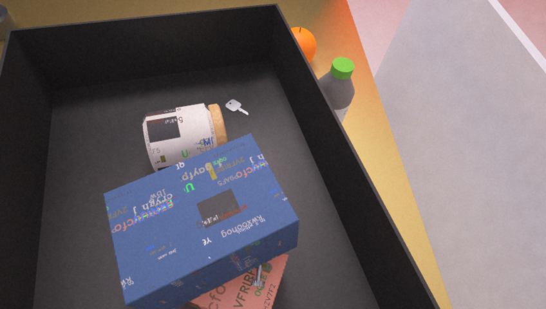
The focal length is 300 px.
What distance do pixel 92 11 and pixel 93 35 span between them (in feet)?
0.849

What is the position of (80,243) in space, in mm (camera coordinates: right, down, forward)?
(-248, 115, 390)

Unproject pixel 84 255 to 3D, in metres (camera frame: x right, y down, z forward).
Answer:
(-0.237, 0.128, 0.383)

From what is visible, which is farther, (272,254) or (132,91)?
(132,91)

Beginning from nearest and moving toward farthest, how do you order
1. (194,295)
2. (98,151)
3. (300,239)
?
(194,295), (300,239), (98,151)

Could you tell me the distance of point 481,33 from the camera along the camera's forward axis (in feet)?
1.983

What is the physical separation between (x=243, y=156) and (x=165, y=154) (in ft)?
0.492

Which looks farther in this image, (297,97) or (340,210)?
(297,97)

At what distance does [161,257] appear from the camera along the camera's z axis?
24.4 centimetres

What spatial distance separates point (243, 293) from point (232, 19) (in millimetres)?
424

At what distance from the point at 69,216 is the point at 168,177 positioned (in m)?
0.225

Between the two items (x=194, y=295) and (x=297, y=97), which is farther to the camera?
(x=297, y=97)

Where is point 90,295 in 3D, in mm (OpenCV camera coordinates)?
(-216, 167, 359)

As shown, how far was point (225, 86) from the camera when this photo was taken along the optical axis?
1.847 ft

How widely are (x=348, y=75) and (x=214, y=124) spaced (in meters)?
0.192

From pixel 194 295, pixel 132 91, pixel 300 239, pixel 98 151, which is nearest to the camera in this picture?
pixel 194 295

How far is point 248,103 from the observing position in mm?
545

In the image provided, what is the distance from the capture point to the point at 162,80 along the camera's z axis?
55.8cm

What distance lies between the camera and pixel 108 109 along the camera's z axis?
51.2 centimetres

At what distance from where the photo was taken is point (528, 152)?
50.6 centimetres

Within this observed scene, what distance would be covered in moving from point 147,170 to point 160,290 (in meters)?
0.255

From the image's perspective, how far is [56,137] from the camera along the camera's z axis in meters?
0.474

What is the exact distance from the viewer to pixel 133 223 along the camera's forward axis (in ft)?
0.855
